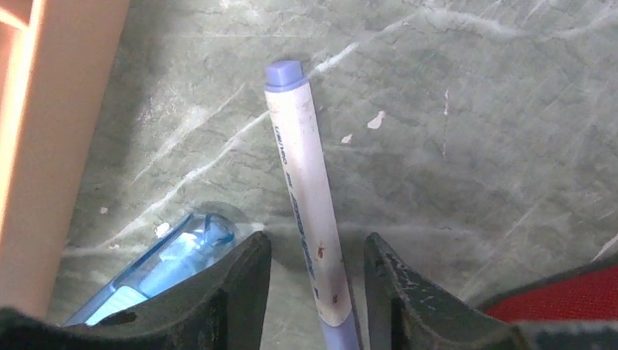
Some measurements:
Find the distance between pixel <13, 239> and the camera.

Roughly 0.111 m

Distance of pixel <277, 262> from the lens?

Roughly 0.156 m

Need to know if pixel <476, 270> is further from the camera than pixel <256, 312>. (Y/N)

Y

